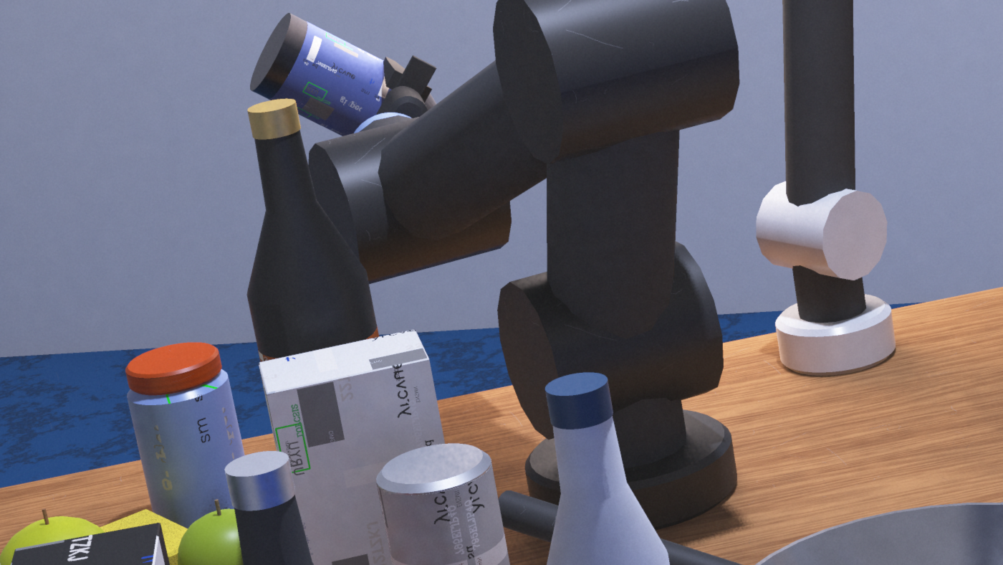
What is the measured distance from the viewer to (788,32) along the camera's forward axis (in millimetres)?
1819

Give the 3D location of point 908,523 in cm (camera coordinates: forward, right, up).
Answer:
(149.0, 23.2, -13.7)

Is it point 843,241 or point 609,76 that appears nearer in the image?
point 609,76

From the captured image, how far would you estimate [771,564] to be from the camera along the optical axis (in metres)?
1.460

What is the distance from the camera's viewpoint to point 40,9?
464.9cm

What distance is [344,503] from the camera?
1538 millimetres

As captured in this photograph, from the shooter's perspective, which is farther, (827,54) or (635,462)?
(827,54)

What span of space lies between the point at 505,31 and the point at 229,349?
10.651 ft

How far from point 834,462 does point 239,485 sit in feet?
1.991

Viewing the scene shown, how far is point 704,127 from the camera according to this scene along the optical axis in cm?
435.0

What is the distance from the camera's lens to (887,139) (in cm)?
426.3

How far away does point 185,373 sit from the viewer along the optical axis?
67.44 inches

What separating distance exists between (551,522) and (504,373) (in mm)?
2838

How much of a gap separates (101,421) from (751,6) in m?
1.307

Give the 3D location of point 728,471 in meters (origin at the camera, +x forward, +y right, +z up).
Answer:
(1.667, 0.145, -0.121)

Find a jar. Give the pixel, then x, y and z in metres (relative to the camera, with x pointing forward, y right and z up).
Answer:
(184,429), at (1.719, -0.209, -0.097)

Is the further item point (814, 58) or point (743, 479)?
point (814, 58)

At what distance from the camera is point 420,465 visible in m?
1.473
